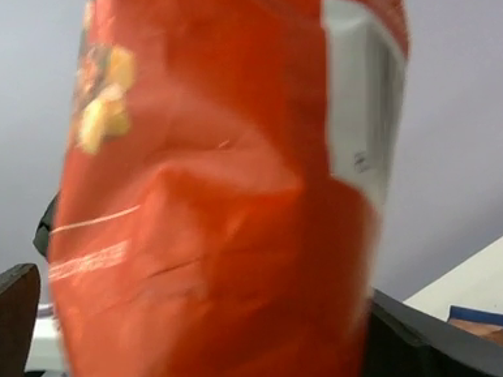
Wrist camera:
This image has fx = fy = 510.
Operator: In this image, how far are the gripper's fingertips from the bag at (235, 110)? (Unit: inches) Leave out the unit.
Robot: 3.2
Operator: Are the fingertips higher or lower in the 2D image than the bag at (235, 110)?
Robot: lower
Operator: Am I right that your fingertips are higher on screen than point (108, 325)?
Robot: yes
